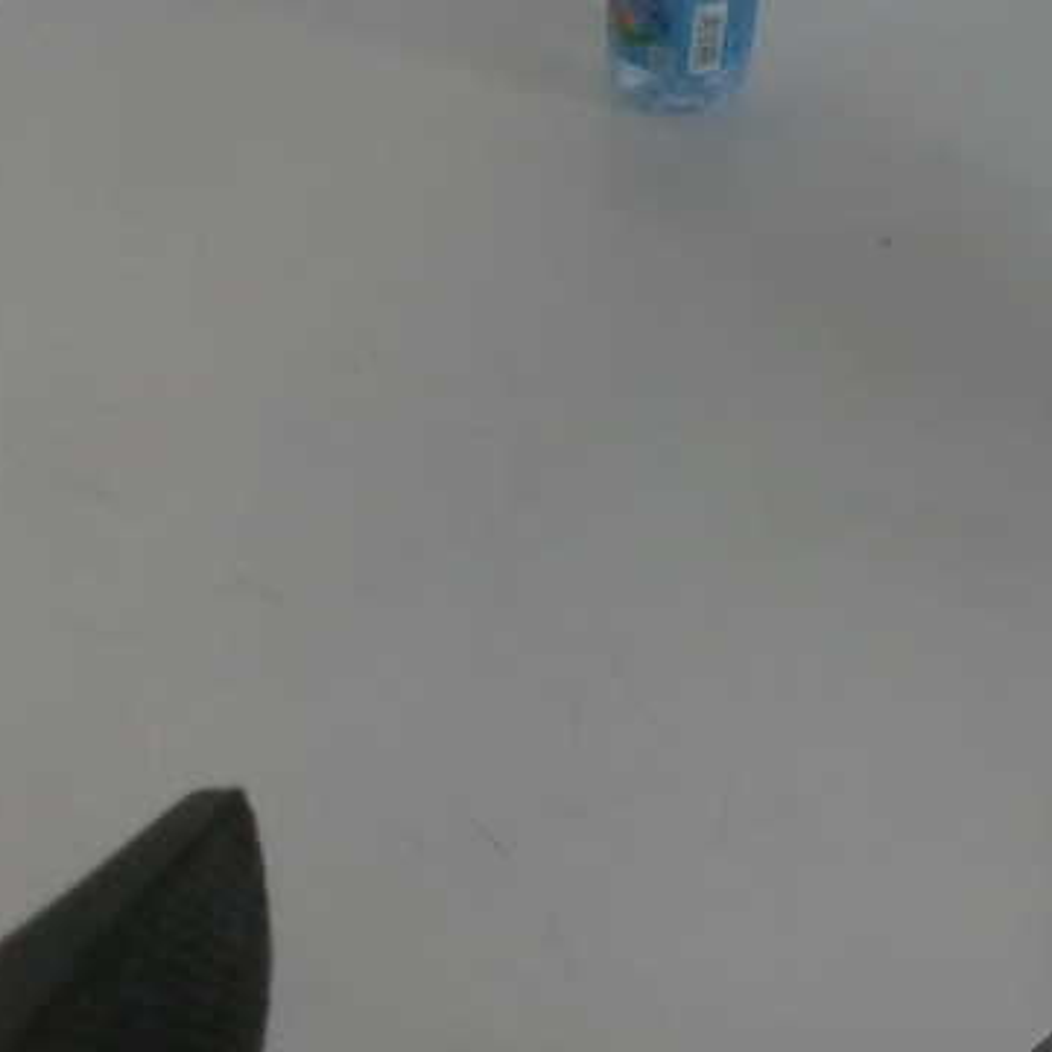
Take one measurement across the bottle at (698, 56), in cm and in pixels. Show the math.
Physical size ≈ 5.9 cm
Edge pixels: (609, 56), (749, 56)
Size in pixels = 749 - 609 = 140 px
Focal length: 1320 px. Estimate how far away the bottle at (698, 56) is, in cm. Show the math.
Distance from the camera = focal length · physical size / size in pixels = 1320 · 5.9 / 140 = 55.6 cm
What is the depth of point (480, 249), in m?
0.525
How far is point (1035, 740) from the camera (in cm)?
41.2
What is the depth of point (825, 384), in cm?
49.3
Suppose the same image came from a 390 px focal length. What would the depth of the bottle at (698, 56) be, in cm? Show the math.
Distance from the camera = focal length · physical size / size in pixels = 390 · 5.9 / 140 = 16.4 cm
